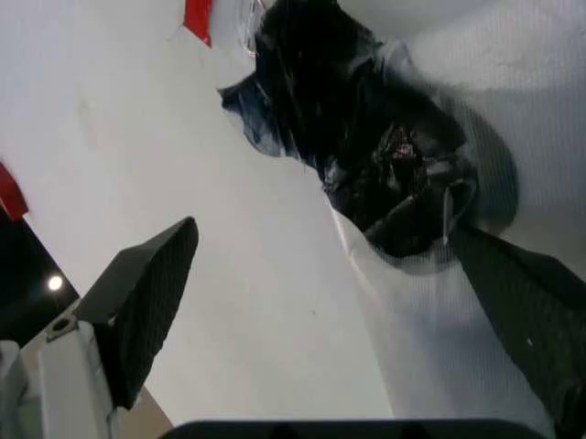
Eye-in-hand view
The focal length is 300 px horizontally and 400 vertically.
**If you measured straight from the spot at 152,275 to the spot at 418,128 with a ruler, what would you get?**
It's about 3.7 inches.

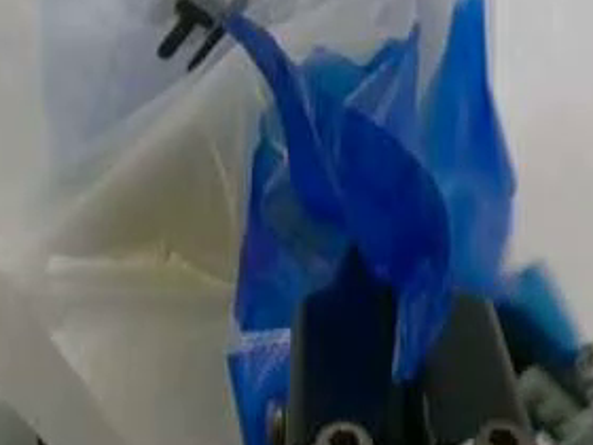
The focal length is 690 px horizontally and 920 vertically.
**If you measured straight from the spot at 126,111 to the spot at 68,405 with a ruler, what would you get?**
It's about 3.6 inches.

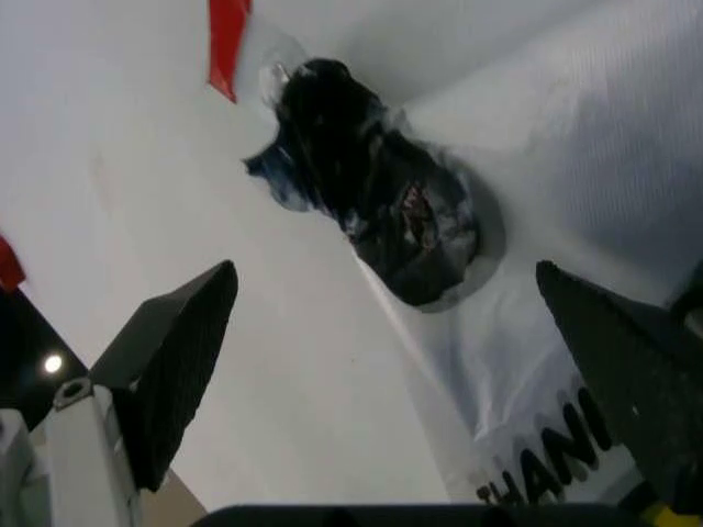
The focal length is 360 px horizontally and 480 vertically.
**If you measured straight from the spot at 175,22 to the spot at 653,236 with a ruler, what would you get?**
It's about 10.5 inches.

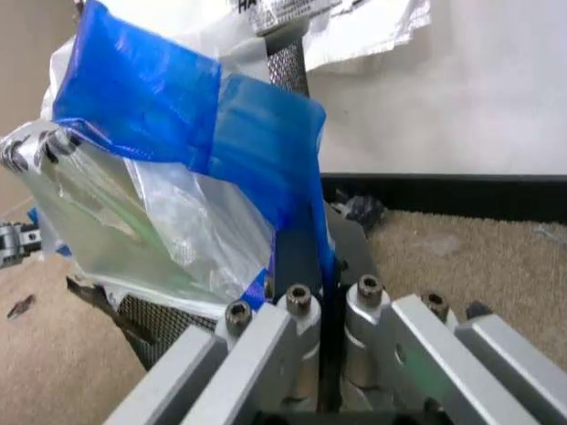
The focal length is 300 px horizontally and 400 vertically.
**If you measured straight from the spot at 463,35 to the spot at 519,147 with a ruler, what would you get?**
It's about 4.8 inches.

